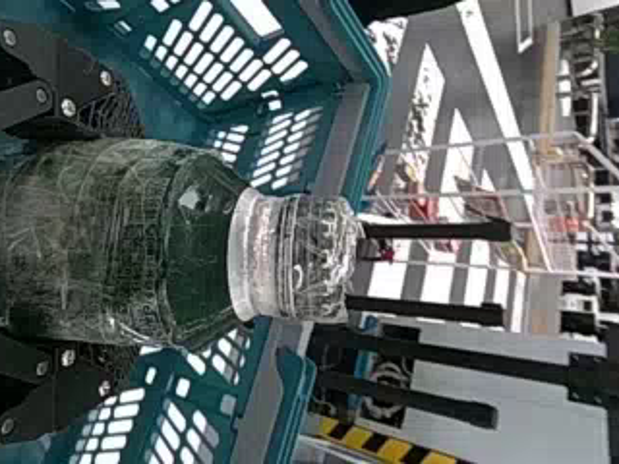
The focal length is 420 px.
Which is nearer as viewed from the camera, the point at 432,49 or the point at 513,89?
the point at 432,49

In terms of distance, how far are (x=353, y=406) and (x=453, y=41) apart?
3.004 metres

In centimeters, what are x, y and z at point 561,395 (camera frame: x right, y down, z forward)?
(99.1, 64.3, 166.7)

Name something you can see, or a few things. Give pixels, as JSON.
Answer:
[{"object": "bottle", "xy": [105, 232]}]

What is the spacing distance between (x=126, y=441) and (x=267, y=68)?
1.179ft

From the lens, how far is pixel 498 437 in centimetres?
169.3

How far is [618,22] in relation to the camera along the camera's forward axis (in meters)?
5.592

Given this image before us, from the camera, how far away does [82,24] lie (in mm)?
396

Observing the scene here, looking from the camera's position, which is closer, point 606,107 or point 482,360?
point 482,360

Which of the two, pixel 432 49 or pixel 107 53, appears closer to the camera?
pixel 107 53

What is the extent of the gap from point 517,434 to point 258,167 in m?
1.749

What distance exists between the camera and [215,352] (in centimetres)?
33.5

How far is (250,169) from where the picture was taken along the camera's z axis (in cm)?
41.9

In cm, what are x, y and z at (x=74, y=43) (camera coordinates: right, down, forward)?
(-22.6, -18.1, 39.4)

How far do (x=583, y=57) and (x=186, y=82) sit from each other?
23.730 ft

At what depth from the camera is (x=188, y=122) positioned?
497mm

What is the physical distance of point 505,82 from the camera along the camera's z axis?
15.439ft

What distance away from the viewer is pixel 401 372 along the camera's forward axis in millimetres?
2046
